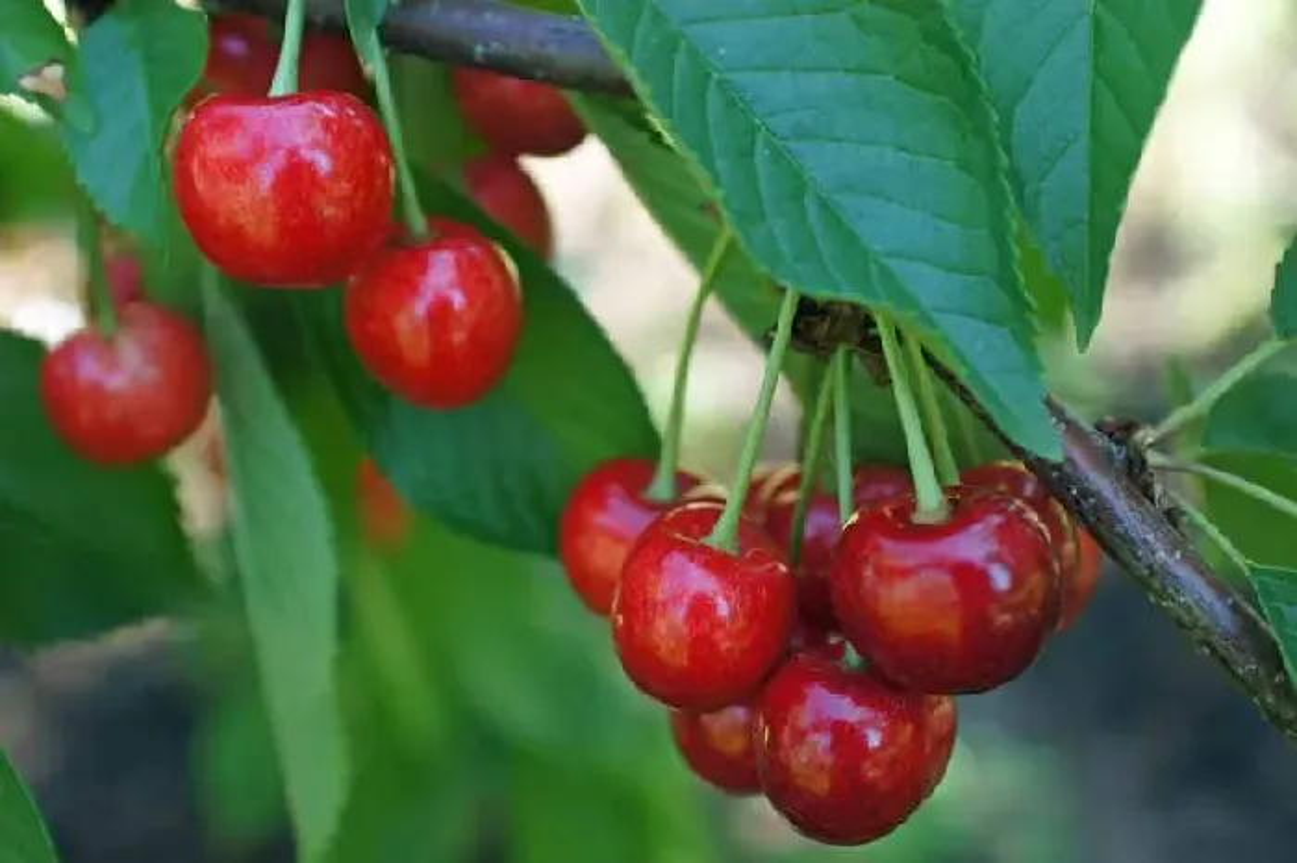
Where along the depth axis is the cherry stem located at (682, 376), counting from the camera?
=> 0.276 m
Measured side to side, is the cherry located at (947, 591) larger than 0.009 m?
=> yes
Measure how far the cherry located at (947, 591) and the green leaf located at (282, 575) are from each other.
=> 0.087 m
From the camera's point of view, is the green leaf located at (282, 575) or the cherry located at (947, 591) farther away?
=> the green leaf
